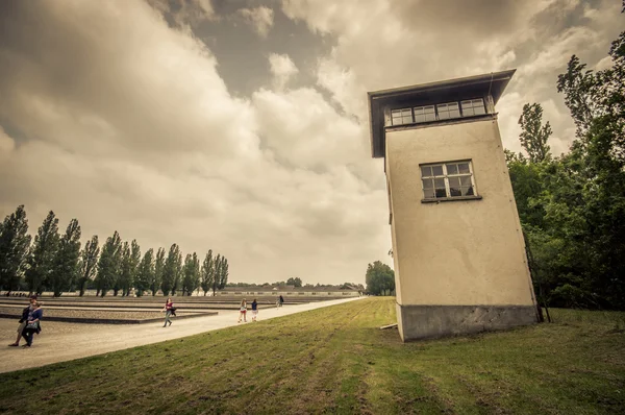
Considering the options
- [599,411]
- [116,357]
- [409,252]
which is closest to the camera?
[599,411]

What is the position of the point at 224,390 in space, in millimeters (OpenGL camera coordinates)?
(-2049, -4257, -6000)

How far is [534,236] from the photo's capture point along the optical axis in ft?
69.1

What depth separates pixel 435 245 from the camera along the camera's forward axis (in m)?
11.8

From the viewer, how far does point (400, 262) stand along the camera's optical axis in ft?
39.6

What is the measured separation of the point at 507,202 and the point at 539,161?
1110 inches

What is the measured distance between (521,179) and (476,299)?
82.9 feet

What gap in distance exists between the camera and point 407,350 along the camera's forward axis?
948 centimetres

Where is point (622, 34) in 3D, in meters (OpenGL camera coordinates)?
(16.39, 9.12, -13.62)

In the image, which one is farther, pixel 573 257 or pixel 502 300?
pixel 573 257

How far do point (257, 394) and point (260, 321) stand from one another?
15.4 meters

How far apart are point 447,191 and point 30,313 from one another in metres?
19.6

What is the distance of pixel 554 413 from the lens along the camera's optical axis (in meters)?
4.33

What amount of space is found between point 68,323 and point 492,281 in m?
26.2

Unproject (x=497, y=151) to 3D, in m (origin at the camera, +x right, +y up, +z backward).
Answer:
(8.82, 2.66, -12.29)

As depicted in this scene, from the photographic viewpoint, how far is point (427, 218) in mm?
12172

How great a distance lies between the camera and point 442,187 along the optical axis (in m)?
12.6

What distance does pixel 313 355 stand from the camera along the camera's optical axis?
30.2 feet

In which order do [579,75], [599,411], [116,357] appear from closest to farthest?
[599,411] < [116,357] < [579,75]

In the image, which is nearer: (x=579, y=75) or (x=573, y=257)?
(x=573, y=257)

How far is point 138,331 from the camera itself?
15617 millimetres

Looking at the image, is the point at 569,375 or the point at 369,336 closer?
the point at 569,375

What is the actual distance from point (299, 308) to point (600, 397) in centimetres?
3393
